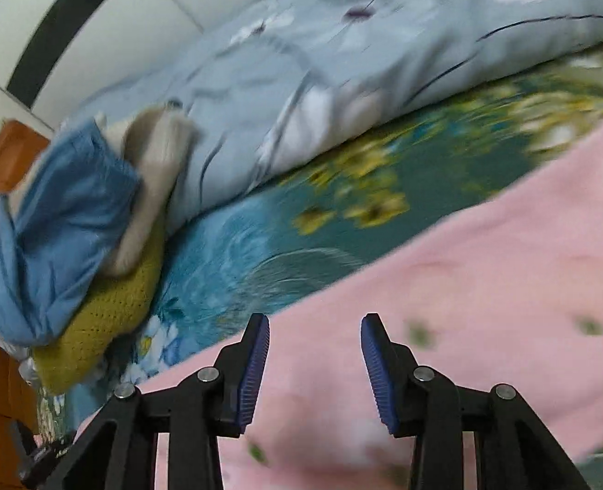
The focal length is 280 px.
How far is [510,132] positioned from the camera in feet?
0.55

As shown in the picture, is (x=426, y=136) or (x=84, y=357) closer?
(x=426, y=136)

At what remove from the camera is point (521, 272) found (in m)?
0.12

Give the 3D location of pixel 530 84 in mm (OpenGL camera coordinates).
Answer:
(211, 152, -165)

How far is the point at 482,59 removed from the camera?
16.9cm

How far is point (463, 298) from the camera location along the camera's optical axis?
13.5 cm

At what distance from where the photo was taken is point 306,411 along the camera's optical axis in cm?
14.9

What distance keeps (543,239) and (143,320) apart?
402 mm

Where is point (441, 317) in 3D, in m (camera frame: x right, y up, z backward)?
(0.076, -0.040, -0.137)

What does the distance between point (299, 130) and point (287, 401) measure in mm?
215

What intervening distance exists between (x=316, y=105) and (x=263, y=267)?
14.7 cm

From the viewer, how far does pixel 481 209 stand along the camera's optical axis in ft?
0.48

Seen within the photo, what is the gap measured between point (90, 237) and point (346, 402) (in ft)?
0.98

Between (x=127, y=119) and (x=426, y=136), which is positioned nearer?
(x=426, y=136)

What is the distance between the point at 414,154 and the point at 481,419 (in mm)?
194

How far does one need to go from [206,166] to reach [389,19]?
252 mm

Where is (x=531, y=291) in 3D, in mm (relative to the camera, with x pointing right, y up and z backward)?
(123, -24, -114)

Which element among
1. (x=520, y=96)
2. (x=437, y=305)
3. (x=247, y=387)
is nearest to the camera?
(x=247, y=387)

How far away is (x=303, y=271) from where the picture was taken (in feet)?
0.71

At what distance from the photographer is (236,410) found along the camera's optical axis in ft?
0.23

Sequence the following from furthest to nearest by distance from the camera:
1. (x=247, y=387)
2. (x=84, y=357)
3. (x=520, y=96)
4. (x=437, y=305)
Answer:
1. (x=84, y=357)
2. (x=520, y=96)
3. (x=437, y=305)
4. (x=247, y=387)

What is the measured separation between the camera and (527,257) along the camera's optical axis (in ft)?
0.40

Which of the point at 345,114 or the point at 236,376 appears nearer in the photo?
the point at 236,376
